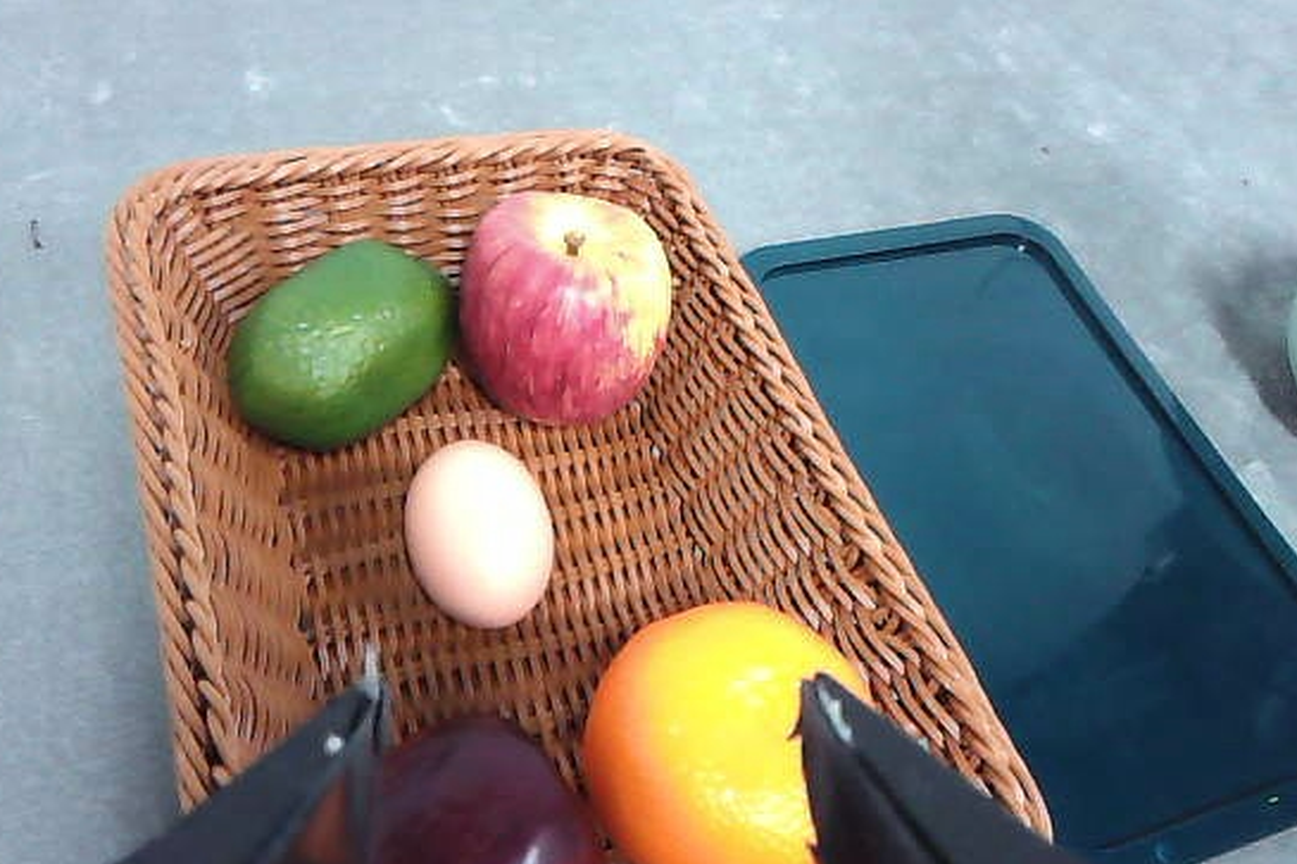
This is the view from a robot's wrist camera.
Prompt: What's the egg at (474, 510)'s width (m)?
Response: 0.044 meters

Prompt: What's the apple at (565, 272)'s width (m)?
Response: 0.069 meters

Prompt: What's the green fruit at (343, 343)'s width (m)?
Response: 0.053 meters

